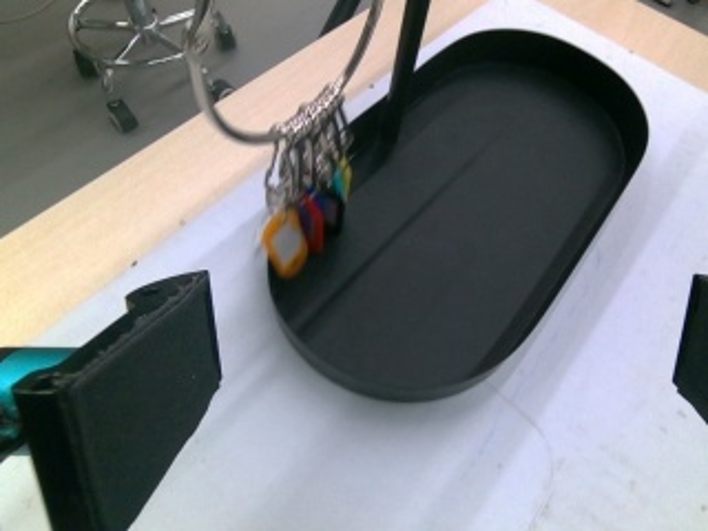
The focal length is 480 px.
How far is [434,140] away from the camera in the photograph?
32.6 cm

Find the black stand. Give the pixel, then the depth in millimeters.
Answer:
(403, 76), 273 millimeters

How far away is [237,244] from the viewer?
0.930ft

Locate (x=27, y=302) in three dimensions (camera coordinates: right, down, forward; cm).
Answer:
(-17.9, 2.0, 28.2)

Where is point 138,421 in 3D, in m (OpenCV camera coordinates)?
(-0.029, 0.021, 0.068)

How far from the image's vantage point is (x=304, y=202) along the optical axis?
23.7cm

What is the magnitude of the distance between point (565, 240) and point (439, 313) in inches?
3.88

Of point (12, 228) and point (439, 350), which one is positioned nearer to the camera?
point (439, 350)

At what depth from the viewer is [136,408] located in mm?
67

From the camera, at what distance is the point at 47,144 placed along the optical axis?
1120 millimetres

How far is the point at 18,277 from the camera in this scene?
0.289 metres

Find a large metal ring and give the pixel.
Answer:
(262, 100)

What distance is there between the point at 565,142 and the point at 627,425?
196 millimetres

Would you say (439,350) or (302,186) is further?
(439,350)

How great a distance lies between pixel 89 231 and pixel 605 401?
313mm

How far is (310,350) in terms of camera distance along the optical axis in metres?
0.229

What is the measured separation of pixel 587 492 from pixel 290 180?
0.671ft

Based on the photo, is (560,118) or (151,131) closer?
(560,118)

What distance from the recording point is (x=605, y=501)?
218 millimetres
